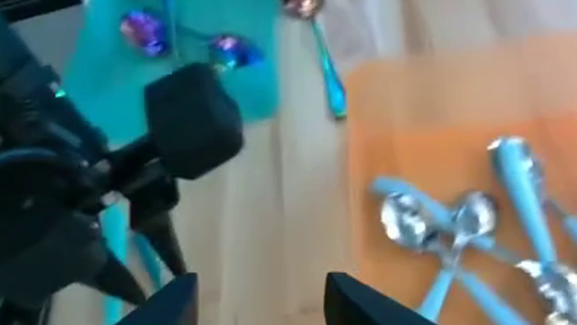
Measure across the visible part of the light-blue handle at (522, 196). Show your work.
Real size ≈ 8.4 cm
Edges: (502, 142), (547, 262)
Size in pixels = √((547 - 502)² + (262 - 142)²) = 128 px
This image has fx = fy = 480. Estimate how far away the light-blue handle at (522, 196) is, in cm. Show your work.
Distance = focal length · real size / size in pixels = 480 · 8.4 / 128 = 31.5 cm
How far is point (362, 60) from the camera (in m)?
0.413
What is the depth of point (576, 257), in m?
0.281
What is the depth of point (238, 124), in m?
0.239
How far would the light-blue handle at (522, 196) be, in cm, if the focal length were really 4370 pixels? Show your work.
Distance = focal length · real size / size in pixels = 4370 · 8.4 / 128 = 286.8 cm
